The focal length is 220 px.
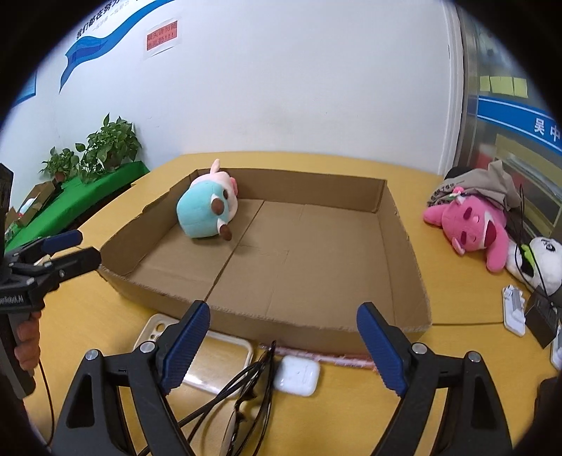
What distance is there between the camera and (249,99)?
2.621 ft

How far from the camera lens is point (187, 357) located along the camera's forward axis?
0.08 meters

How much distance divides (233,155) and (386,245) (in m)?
0.81

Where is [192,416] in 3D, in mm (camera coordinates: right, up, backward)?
(-94, -180, -155)

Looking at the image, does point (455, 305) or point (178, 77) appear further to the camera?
point (178, 77)

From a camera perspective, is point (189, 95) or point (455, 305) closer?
point (455, 305)

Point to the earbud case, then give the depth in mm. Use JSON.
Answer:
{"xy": [296, 375], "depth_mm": 187}

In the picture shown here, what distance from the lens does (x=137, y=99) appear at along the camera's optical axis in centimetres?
83.6

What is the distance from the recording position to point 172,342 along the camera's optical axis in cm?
7.3

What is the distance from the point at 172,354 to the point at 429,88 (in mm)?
1081

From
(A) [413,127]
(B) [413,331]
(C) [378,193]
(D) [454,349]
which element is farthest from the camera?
(A) [413,127]

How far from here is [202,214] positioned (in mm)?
336

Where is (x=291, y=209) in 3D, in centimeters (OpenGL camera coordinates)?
(1.9, 7.3, -47.3)

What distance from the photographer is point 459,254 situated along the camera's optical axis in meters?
0.35

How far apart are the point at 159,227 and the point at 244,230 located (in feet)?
0.59

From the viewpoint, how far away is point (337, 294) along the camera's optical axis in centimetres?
28.9

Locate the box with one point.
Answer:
(316, 324)

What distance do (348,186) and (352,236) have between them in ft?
0.38

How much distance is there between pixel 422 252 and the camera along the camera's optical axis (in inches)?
14.17
